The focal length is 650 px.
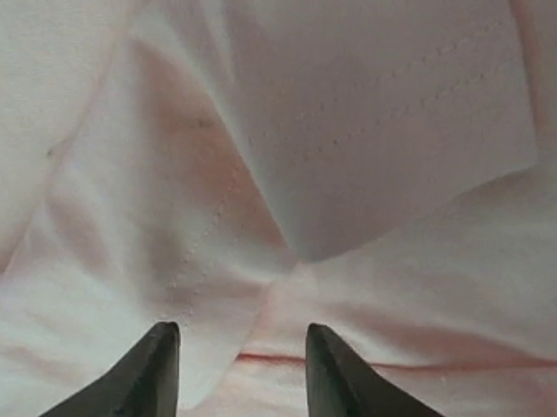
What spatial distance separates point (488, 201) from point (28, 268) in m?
0.125

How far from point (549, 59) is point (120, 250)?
0.357 ft

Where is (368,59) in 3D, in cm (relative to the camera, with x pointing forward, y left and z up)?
(12.6, -1.7, 2.8)

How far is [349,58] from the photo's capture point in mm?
126

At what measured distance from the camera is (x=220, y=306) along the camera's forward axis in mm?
174

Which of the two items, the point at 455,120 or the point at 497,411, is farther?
the point at 497,411

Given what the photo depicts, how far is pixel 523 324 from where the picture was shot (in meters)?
0.151

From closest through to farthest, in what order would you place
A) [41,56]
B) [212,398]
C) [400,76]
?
[400,76] < [41,56] < [212,398]

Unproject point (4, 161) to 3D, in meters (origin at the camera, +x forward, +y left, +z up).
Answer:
(0.172, 0.075, 0.013)

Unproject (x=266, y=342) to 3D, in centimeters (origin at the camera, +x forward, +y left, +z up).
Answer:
(18.3, 0.3, -3.8)

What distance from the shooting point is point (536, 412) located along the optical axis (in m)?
0.149

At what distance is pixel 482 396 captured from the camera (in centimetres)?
15.5

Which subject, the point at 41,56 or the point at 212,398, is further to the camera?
the point at 212,398

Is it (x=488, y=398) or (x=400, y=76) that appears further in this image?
(x=488, y=398)

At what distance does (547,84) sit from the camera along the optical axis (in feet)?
0.402

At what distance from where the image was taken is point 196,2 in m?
0.126

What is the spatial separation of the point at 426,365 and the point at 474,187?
50 mm

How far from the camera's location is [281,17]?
0.126 metres

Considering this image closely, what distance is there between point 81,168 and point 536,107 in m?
0.105

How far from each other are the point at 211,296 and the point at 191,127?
0.049 metres

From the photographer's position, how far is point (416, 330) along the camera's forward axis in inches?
6.42

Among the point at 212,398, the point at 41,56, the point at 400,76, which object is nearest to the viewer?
the point at 400,76

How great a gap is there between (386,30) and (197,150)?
52 millimetres
